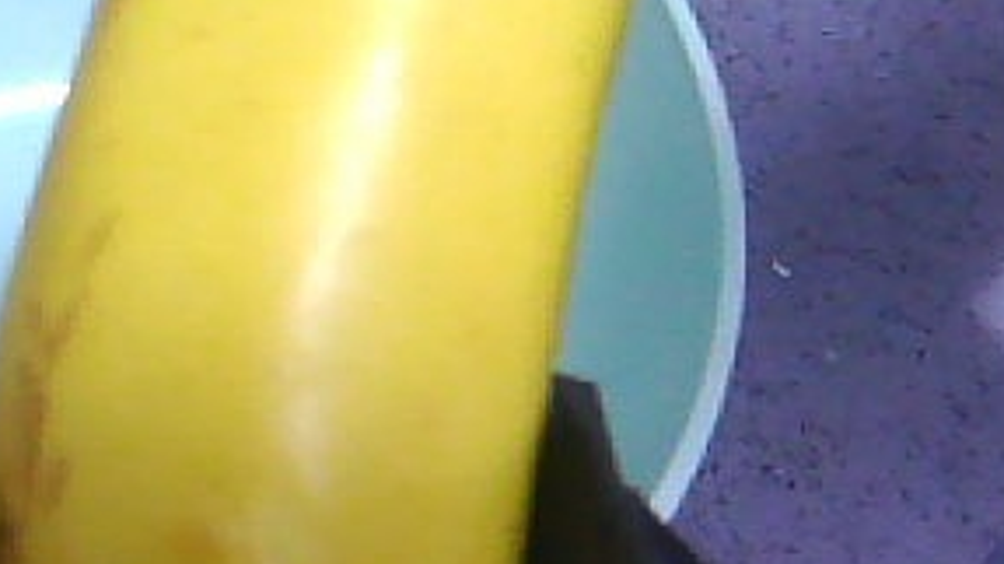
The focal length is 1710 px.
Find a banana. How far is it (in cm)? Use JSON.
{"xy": [267, 394], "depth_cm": 10.0}
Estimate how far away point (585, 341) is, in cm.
26.6
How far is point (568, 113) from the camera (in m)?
0.112
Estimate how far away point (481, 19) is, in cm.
10.7
